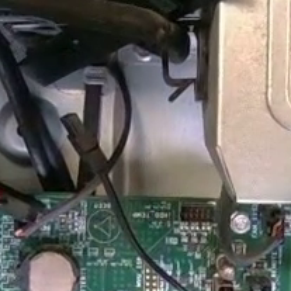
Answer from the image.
- In this picture, how far from the camera is the round coin battery at 49,273 in cm? A rough figure will do. Answer in JSON.
- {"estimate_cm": 20}
- Could you estimate how far the surface at 106,87 is from the camera in cm? A rough figure will do. Answer in JSON.
- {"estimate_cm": 22}
- Distance, the round coin battery at 49,273 to the surface at 83,63 in cm? A rough figure will do. Answer in JSON.
- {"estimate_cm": 8}
- Let me know the depth of the surface at 169,125. Give it in cm. A rough figure will do. Answer in JSON.
- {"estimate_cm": 22}
- Which object lies further away from the lens, the surface at 141,86 or the surface at 83,63? Answer in JSON.
- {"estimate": "surface at 141,86"}
- distance camera the surface at 109,6
Give it in cm. A rough figure will do. Answer in JSON.
- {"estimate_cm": 12}
- From this vantage point, how far off is the surface at 151,194 in cm? A rough figure will do. Answer in JSON.
- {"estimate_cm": 22}
